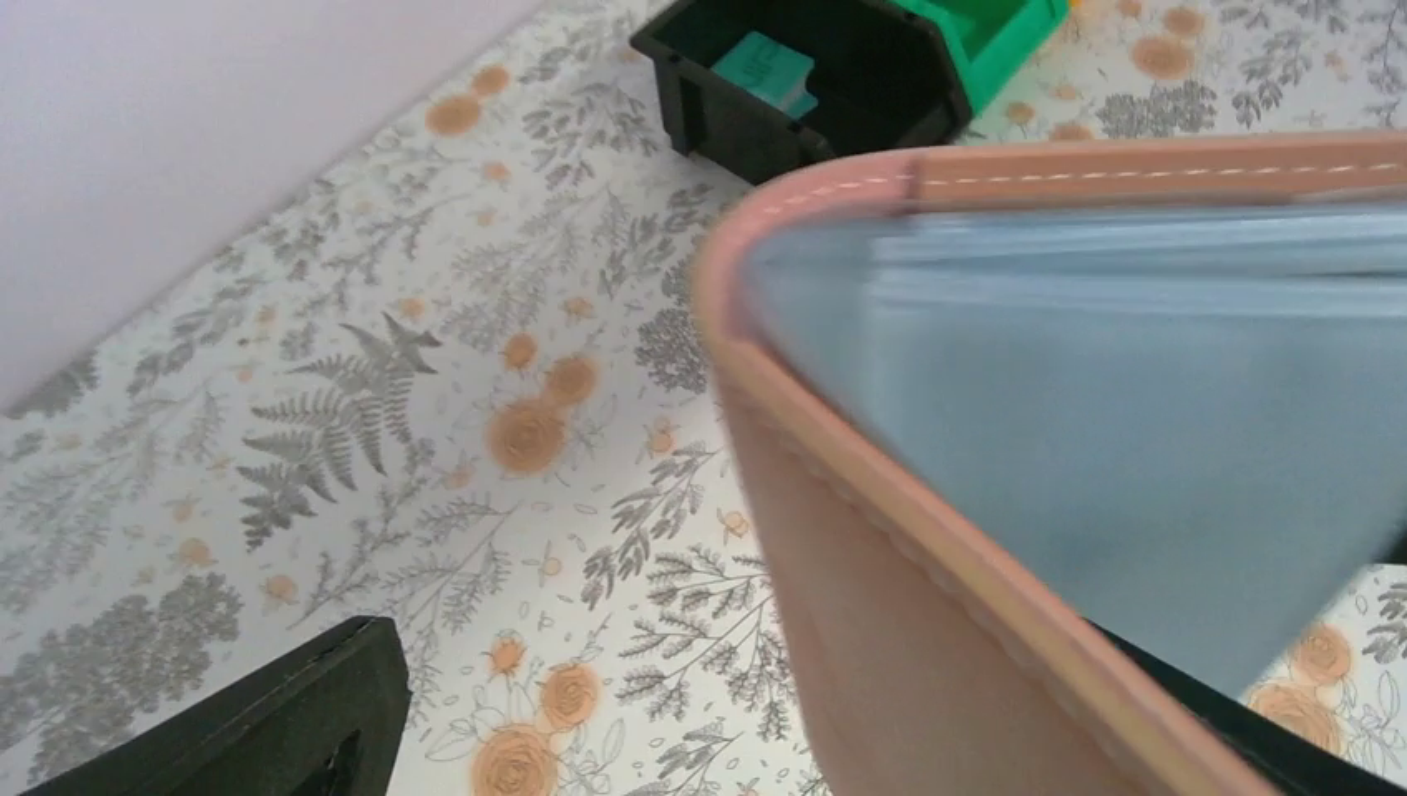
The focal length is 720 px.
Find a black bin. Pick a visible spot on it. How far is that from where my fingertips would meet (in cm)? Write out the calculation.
Where the fingertips would meet: at (720, 655), depth ≈ 9.5 cm
Black bin: at (881, 83), depth ≈ 46.7 cm
Ahead = object depth - fingertip depth = 46.7 - 9.5 = 37.2 cm
Right of the fingertips ≈ 11.3 cm
Down from the fingertips ≈ -23.9 cm
Distance = √(ahead² + right² + down²) = √(37.2² + 11.3² + (-23.9)²) = 45.6 cm
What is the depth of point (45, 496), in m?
0.41
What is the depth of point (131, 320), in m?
0.46
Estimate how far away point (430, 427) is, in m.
0.42
